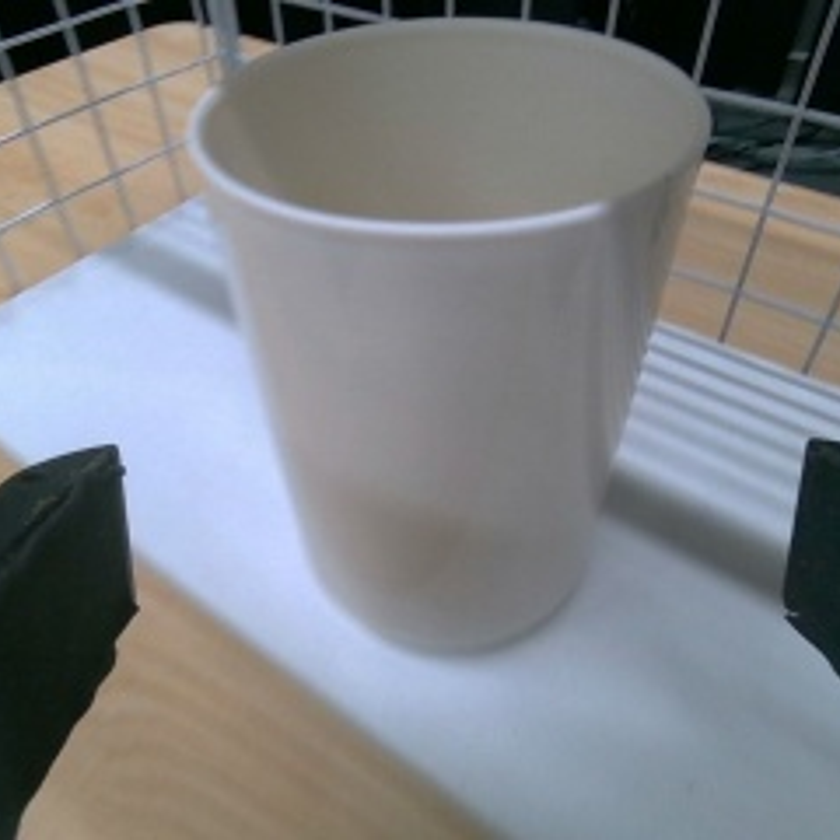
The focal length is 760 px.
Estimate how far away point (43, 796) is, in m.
0.158
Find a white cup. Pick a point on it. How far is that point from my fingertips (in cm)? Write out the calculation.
Where the fingertips would meet: pixel (453, 478), depth: about 11.2 cm
White cup: pixel (449, 162), depth: about 14.2 cm
Ahead = object depth - fingertip depth = 14.2 - 11.2 = 3.0 cm
Right of the fingertips: about 0.2 cm
Down from the fingertips: about -5.7 cm
Straight-line distance = sqrt(ahead^2 + right^2 + down^2) = sqrt(3.0^2 + 0.2^2 + (-5.7)^2) = 6.4 cm
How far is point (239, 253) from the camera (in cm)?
10.1
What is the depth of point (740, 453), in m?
0.197
